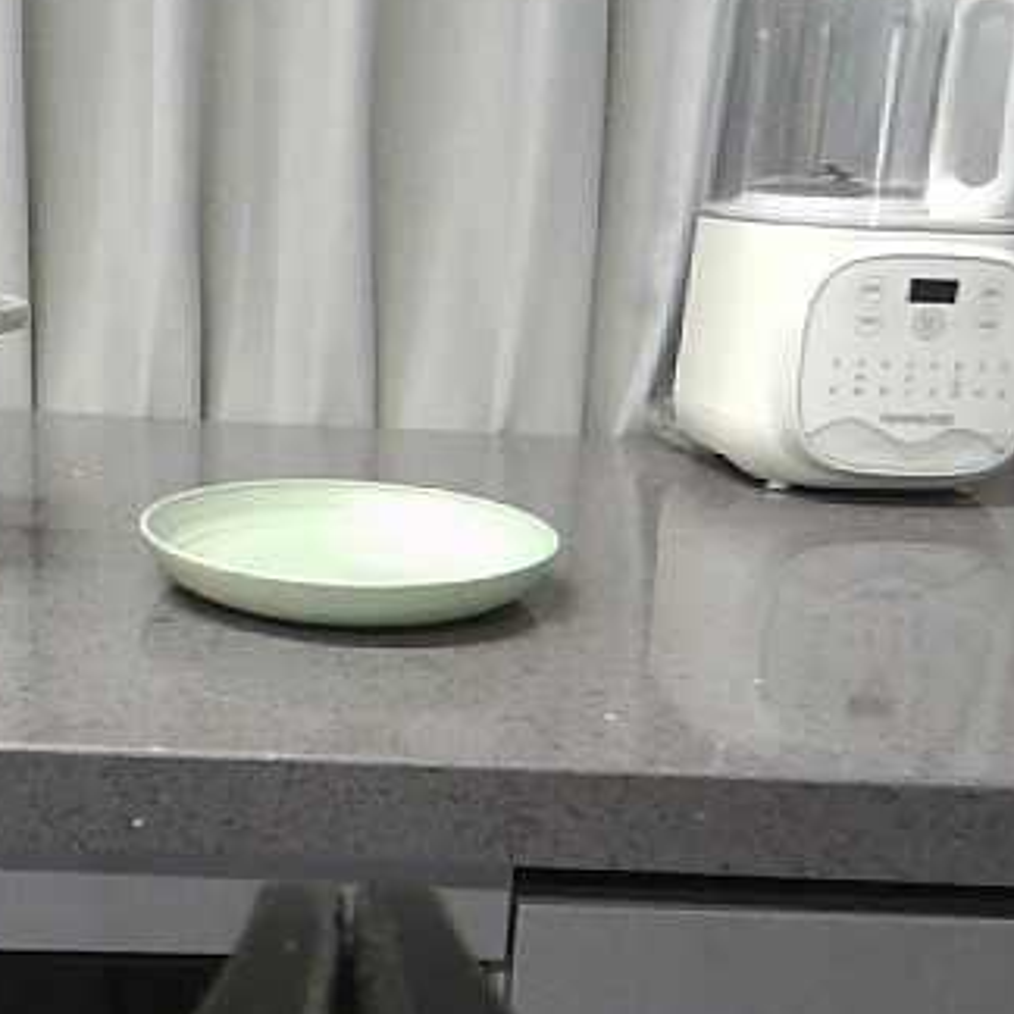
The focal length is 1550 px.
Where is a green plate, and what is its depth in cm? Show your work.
Location: (336, 552)
Opposite edges: (158, 552), (555, 552)
Size in pixels = 555 − 158 = 397 px
Actual size ≈ 18.0 cm
Depth = focal length × actual size / size in pixels = 1550 × 18.0 / 397 = 70.3 cm
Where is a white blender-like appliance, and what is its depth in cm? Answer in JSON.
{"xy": [865, 311], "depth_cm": 92.9}
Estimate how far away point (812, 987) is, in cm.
58.5
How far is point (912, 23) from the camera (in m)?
0.96
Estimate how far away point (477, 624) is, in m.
0.69
